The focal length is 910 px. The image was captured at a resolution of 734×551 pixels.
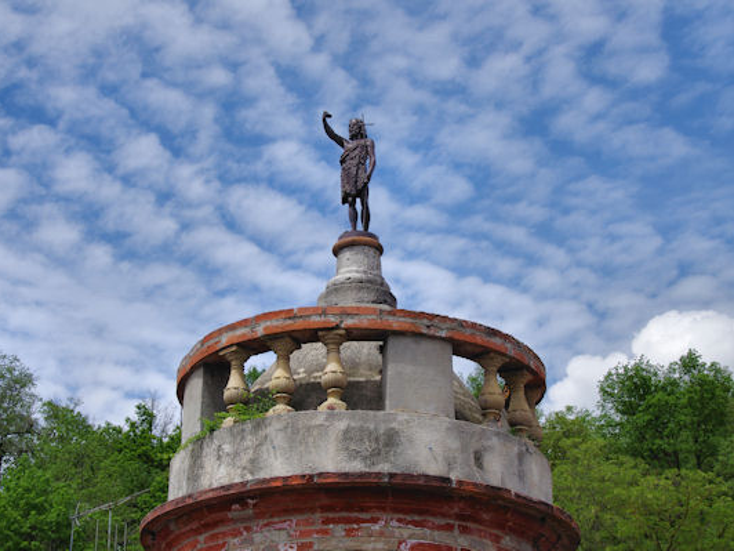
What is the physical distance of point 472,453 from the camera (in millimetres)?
7419

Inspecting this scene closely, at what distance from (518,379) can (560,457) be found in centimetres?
2416

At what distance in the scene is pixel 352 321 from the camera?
7628mm

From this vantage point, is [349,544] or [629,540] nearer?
[349,544]

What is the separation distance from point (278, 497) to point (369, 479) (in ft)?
2.49

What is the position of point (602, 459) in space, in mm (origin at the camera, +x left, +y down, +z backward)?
(-7060, 5511, -27365)

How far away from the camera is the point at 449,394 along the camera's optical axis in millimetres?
7713

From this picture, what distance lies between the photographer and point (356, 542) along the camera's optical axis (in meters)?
6.92

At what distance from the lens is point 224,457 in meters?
7.54

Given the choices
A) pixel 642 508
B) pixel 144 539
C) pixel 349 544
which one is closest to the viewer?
pixel 349 544

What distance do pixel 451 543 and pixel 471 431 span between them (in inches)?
36.2

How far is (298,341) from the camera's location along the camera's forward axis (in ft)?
25.9

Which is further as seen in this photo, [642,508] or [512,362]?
[642,508]

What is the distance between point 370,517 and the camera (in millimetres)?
6985

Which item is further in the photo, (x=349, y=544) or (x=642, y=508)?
(x=642, y=508)

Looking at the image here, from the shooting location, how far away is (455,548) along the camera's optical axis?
7.07 meters

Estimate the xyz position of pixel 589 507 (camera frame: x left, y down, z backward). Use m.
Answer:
(-5.83, 6.06, -23.83)

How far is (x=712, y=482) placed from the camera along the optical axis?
28.4 m

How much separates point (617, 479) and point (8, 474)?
15663mm

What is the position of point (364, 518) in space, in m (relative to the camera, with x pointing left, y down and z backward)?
(0.02, 1.87, -6.98)

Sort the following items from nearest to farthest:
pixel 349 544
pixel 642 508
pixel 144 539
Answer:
pixel 349 544
pixel 144 539
pixel 642 508

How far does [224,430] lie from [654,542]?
1747 centimetres

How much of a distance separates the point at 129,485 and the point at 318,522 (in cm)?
2346
